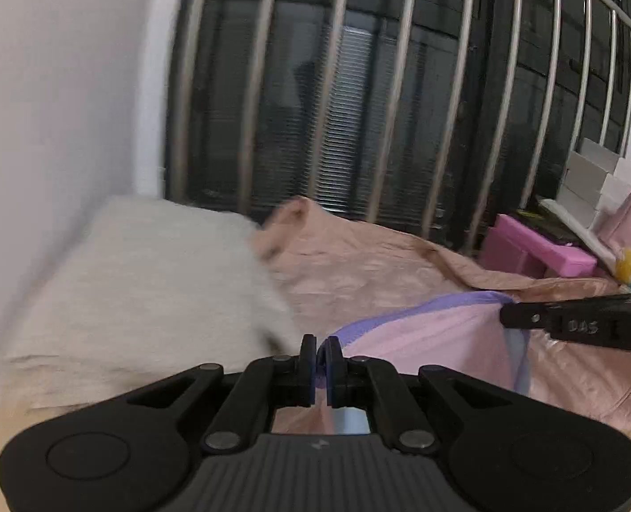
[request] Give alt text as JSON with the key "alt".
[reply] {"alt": "A black robot gripper at a pink cloth with a purple edge, in front of rumpled fabric and a barred window"}
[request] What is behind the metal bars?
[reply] a dark window with blinds
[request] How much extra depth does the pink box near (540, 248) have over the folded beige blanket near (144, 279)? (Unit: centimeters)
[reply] 24.6 cm
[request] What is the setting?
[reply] It is an indoor spot beside a wall and a barred window, with large pieces of fabric spread out.
